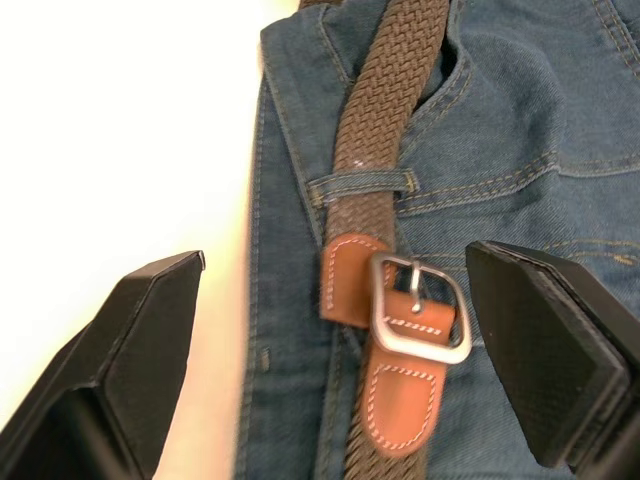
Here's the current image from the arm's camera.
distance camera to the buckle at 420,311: 131 mm
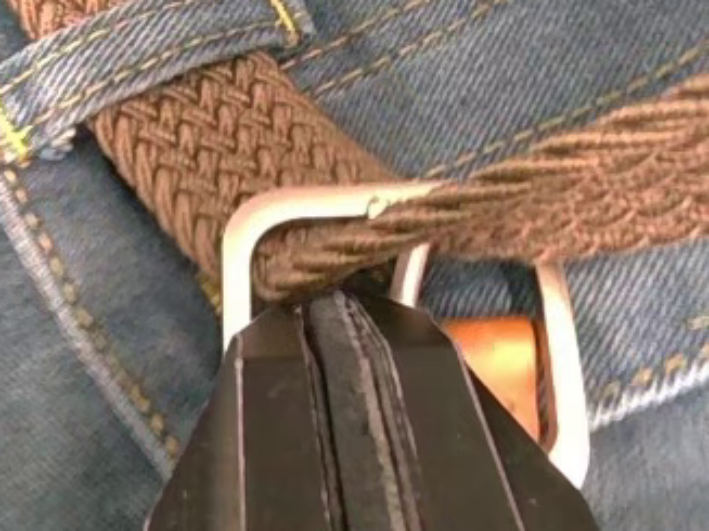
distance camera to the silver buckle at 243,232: 93 mm
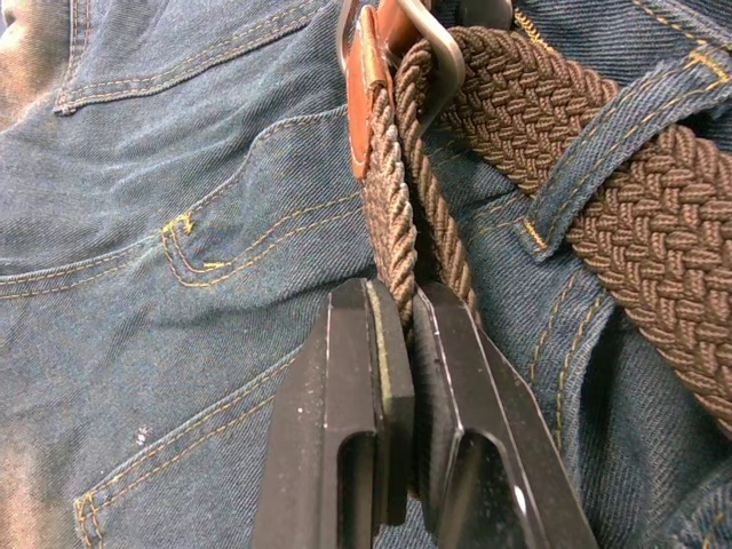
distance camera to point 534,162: 104 mm
